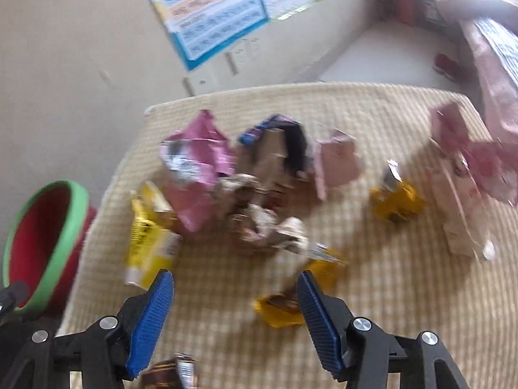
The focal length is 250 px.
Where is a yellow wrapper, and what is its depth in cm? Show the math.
Position in the image: (154, 246)
Edges: (130, 240), (179, 245)
Size in the image = √((179 − 130)² + (245 − 240)²) = 49 px
Real size ≈ 4.3 cm
Depth = focal length × real size / size in the image = 250 × 4.3 / 49 = 21.9 cm
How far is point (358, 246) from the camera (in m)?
0.192
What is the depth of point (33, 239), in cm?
37.7
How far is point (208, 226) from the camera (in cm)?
24.8
